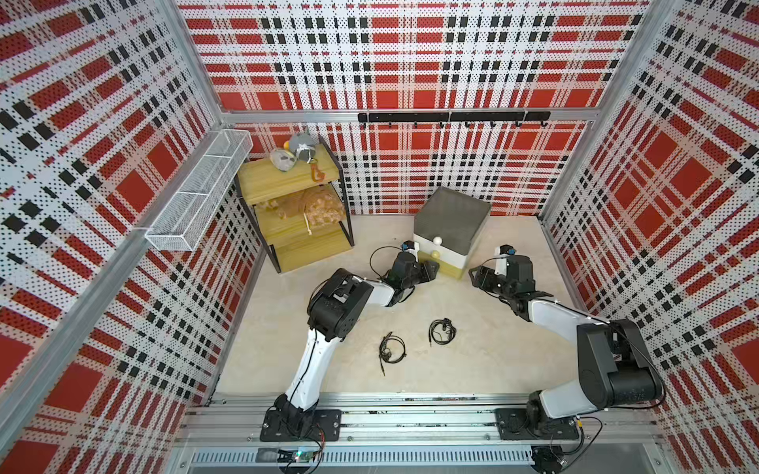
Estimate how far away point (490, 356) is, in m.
0.868
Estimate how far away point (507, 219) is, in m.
1.257
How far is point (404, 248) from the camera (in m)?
0.961
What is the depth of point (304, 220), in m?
0.955
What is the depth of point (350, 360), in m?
0.863
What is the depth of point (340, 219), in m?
0.949
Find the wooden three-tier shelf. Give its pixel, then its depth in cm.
(298, 219), 96.8 cm
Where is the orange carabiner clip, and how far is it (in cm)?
(321, 177), 87.0 cm
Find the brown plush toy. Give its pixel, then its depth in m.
(320, 206), 0.899 m
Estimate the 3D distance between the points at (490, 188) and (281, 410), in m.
1.038
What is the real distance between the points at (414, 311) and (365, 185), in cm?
54.2
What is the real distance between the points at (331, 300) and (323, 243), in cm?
55.5
